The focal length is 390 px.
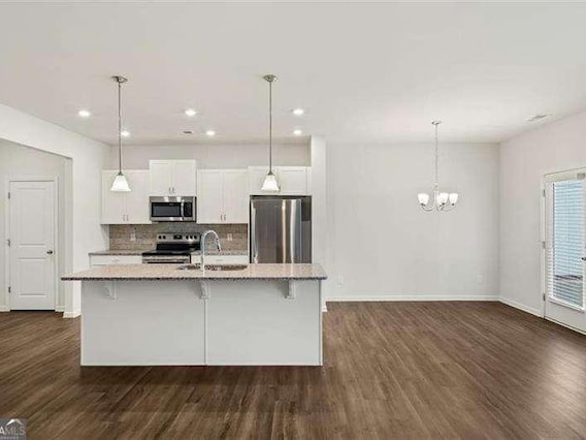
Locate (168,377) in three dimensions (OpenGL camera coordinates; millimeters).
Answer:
(-1132, -1433, -3577)

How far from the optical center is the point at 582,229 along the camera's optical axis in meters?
4.91

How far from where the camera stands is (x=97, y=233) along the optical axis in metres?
6.51

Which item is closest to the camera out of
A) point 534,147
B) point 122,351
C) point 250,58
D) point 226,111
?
point 250,58

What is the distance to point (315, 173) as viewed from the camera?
6.27 metres

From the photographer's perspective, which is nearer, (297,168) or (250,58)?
(250,58)

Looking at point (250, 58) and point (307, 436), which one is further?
point (250, 58)

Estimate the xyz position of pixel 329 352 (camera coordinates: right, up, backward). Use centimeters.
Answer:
(39, -142, -422)

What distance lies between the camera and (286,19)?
261 cm

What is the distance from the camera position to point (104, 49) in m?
3.04

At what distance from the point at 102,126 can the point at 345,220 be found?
4068 millimetres

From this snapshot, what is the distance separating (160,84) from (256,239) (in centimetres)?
288

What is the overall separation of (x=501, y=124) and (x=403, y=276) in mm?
2875

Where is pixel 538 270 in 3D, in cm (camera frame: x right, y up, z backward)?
(364, -74, -586)

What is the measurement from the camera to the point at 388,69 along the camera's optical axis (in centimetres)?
349

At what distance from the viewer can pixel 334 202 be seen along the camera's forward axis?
22.6 ft

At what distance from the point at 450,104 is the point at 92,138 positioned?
5.43 m

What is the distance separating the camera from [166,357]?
3.88 meters

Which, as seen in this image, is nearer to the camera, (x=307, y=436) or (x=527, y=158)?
(x=307, y=436)

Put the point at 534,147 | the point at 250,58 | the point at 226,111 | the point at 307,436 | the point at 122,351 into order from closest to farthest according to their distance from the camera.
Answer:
the point at 307,436
the point at 250,58
the point at 122,351
the point at 226,111
the point at 534,147

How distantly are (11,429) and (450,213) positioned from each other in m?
6.47

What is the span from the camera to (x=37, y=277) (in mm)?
6193

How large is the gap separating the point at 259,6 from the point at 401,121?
11.0 ft
